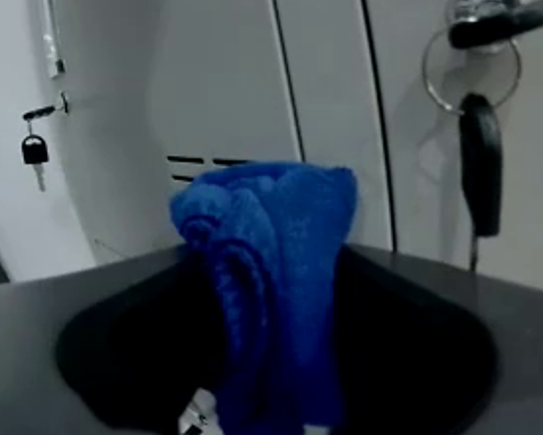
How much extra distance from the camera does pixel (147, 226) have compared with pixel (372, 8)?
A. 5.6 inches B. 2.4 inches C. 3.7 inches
A
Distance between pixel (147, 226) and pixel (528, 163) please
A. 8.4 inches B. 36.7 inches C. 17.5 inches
A
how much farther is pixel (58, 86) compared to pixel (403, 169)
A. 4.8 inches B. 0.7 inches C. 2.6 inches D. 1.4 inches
A
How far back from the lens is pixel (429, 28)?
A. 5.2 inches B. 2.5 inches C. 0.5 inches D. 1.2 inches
B
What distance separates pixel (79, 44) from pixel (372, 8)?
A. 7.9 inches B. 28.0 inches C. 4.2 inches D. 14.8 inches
A
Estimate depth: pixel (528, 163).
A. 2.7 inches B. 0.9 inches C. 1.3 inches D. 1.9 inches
A
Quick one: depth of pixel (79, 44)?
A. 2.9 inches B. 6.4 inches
B
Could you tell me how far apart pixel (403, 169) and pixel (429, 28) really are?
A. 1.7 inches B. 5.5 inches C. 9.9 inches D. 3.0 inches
A
